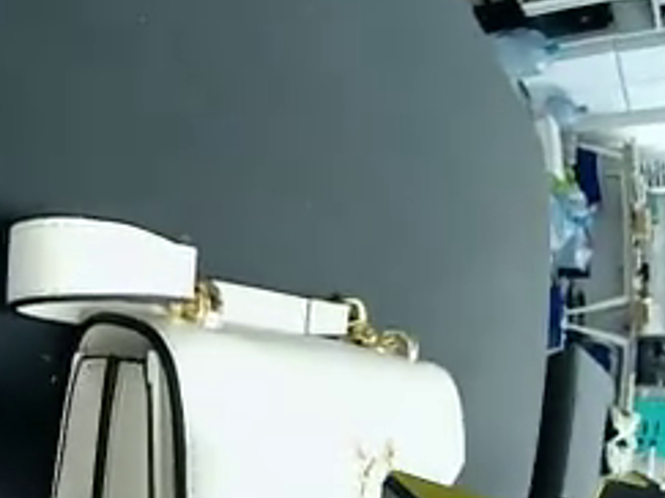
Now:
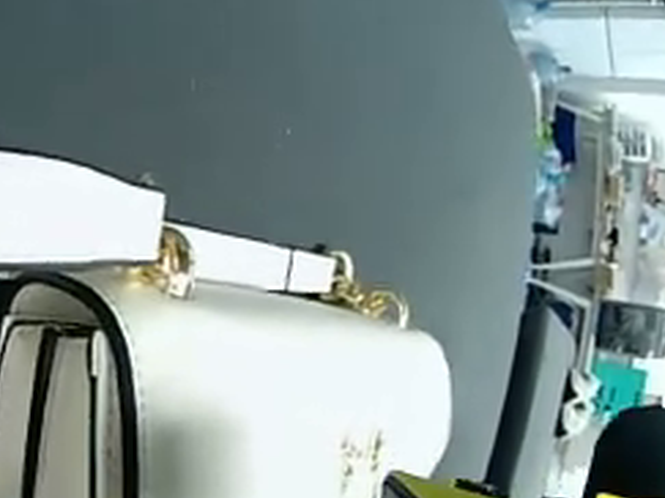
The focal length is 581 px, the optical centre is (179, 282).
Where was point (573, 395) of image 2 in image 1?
[614, 433]
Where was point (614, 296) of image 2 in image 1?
[650, 331]
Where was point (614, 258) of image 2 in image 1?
[647, 293]
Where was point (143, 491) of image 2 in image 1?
[192, 478]
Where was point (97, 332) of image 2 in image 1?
[150, 353]
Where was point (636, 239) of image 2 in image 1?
out of view
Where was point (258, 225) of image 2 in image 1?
[280, 280]
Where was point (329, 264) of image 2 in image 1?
[344, 310]
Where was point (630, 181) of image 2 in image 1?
[656, 213]
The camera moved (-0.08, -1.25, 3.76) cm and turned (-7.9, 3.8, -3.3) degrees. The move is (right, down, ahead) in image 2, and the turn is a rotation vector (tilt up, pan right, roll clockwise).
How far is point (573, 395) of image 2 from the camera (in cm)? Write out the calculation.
Match in image 1: (614, 433)
Lens distortion: too large to triangulate
Depth: about 162.4 cm
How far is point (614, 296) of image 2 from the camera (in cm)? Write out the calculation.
Match in image 1: (650, 331)
Lens distortion: too large to triangulate
Depth: about 370.2 cm
